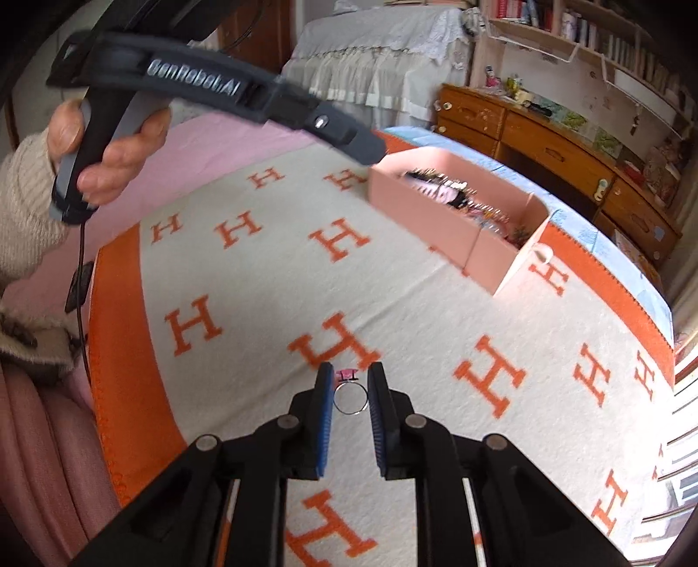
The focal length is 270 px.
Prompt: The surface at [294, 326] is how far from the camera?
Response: 185 mm

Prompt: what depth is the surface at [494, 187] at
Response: 263 mm

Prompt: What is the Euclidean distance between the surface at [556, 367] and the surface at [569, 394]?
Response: 26 mm

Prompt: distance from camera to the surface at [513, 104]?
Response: 760 mm

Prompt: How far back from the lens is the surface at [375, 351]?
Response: 173 mm

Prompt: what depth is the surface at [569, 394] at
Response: 145 mm

